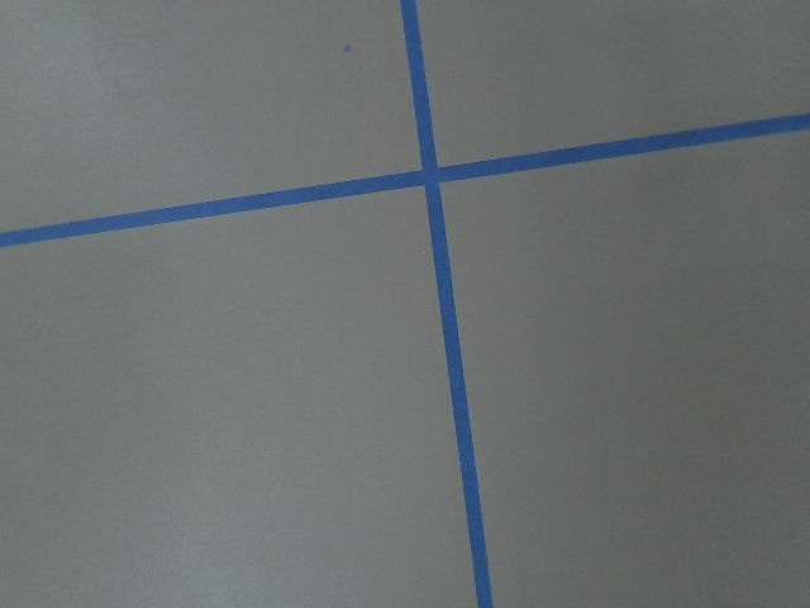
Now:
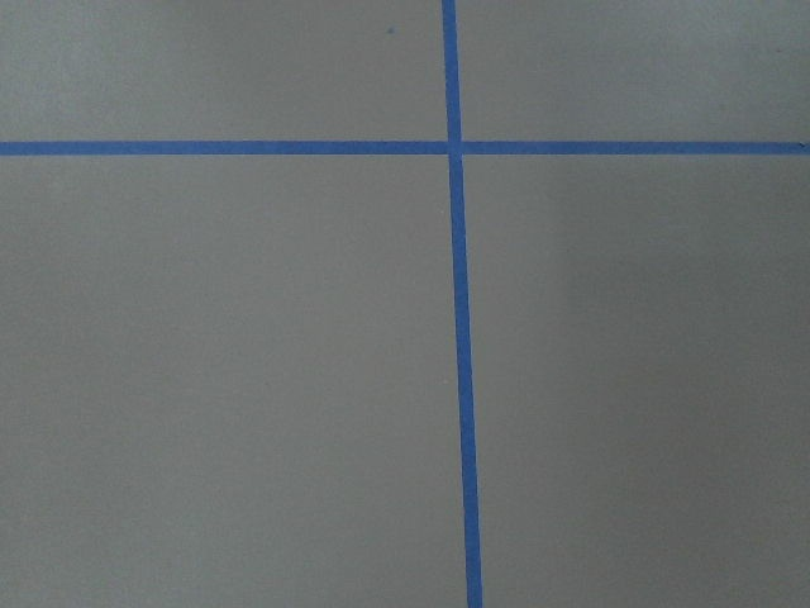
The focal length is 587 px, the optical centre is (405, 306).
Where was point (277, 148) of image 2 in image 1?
[243, 205]
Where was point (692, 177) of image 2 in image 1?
[713, 173]
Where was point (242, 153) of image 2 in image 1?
[209, 216]
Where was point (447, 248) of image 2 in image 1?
[432, 291]
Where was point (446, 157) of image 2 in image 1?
[422, 189]
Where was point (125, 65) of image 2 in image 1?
[82, 137]
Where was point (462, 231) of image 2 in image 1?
[447, 269]
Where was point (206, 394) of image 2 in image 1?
[211, 462]
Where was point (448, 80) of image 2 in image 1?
[416, 99]
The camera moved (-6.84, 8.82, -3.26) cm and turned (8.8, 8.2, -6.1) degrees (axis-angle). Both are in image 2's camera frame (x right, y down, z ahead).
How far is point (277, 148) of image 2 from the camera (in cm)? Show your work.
Match in image 1: (243, 205)
Lens distortion: small
Without the rotation = (243, 205) rotated by (-8.8, -8.2, 6.1) degrees = (159, 272)
Parallax in y = 272 - 148 = 124 px
Pixels from centre = 272 - 306 = -34 px
Depth = (focal length * move down - pixels from centre * move ahead) / parallax = (587 * 8.82 - (-34) * (-3.26)) / 124 = (5177.34 - 110.84) / 124 = 5066.5 / 124 = 40.9 cm
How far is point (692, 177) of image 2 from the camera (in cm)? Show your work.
Match in image 1: (713, 173)
Lens distortion: small
Without the rotation = (713, 173) rotated by (-8.8, -8.2, 6.1) degrees = (615, 297)
Parallax in y = 297 - 177 = 120 px
Pixels from centre = 297 - 306 = -9 px
Depth = (focal length * move down - pixels from centre * move ahead) / parallax = (587 * 8.82 - (-9) * (-3.26)) / 120 = (5177.34 - 29.34) / 120 = 5148 / 120 = 42.9 cm
